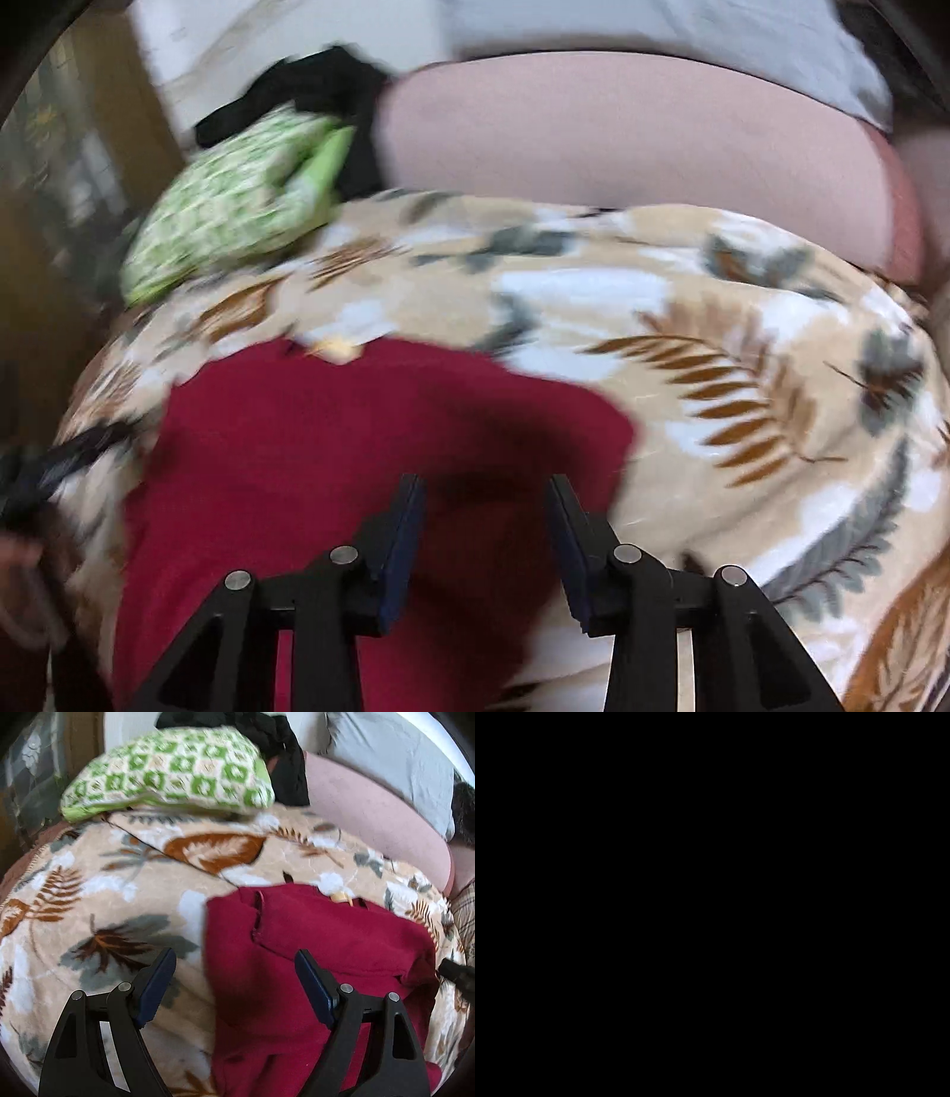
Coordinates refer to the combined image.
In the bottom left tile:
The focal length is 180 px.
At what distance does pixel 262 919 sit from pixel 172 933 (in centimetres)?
9.5

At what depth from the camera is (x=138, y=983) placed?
0.07 metres

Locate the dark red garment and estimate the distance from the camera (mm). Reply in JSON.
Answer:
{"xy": [321, 949], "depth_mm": 162}

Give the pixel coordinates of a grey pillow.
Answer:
[395, 762]

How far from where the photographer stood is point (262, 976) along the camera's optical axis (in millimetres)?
150

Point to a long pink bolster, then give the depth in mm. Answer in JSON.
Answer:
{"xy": [374, 816], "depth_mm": 318}

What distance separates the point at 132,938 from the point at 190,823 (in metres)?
0.22

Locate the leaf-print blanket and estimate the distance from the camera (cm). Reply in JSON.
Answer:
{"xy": [98, 901], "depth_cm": 19.6}

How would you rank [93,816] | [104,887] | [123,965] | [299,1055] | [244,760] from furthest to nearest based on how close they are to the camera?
[93,816], [244,760], [104,887], [123,965], [299,1055]

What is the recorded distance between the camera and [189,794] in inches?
10.72

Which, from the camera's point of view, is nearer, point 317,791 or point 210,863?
point 210,863

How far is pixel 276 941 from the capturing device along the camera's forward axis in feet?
0.54

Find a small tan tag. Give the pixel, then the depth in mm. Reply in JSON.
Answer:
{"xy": [340, 897], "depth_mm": 235}

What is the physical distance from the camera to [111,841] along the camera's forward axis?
0.910 ft

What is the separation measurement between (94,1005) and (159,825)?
311 millimetres

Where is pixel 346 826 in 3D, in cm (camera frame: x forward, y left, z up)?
(35.2, -26.9, 19.3)

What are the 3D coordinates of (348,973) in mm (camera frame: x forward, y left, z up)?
(152, -116, -69)

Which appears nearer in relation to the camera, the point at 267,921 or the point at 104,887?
the point at 267,921

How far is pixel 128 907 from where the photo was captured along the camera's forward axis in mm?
199

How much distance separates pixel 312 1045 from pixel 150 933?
197mm

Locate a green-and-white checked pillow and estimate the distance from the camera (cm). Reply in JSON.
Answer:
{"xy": [169, 774], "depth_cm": 24.5}

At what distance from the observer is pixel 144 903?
206mm

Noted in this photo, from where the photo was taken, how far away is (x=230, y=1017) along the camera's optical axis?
0.13 m
